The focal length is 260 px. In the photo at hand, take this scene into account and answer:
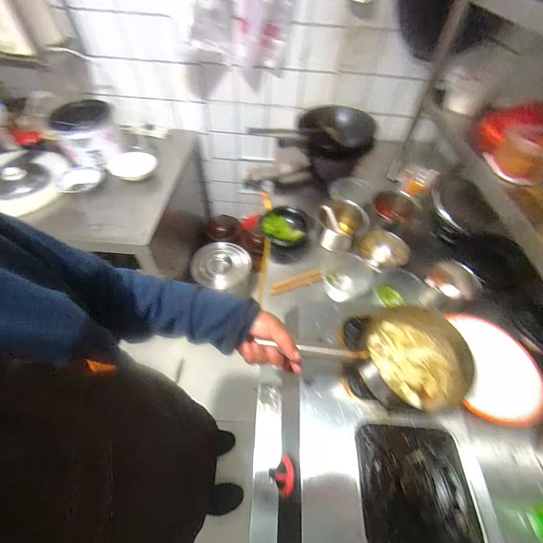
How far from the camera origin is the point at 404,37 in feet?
3.296

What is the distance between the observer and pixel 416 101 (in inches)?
43.58

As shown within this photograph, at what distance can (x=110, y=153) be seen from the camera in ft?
3.376

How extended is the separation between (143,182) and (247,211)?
74.8 cm

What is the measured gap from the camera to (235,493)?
3.550 feet

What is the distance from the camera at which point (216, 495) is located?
3.544ft

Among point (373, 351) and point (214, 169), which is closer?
point (373, 351)

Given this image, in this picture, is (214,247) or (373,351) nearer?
(373,351)

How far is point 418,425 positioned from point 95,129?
4.319 ft

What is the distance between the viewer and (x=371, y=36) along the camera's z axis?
103.9 centimetres

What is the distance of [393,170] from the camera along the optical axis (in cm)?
114.6

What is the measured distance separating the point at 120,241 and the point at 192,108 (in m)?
0.767

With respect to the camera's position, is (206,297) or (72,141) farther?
(72,141)

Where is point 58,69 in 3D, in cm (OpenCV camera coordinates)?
(-91.0, -86.4, 111.9)

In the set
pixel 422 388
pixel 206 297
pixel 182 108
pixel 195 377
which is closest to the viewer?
pixel 206 297

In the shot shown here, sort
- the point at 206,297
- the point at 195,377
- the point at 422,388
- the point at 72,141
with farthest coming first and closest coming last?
the point at 195,377
the point at 72,141
the point at 422,388
the point at 206,297

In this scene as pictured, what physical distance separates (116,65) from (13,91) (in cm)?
48.5

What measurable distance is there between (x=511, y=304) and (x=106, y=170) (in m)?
1.436

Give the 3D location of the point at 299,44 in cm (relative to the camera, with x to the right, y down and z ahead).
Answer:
(11.2, -89.8, 103.6)

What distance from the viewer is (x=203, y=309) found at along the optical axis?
0.400 m

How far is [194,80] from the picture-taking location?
1.134 m

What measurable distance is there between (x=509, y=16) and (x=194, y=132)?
4.080 ft

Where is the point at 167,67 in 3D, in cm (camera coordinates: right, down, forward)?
(-43.8, -86.2, 110.6)
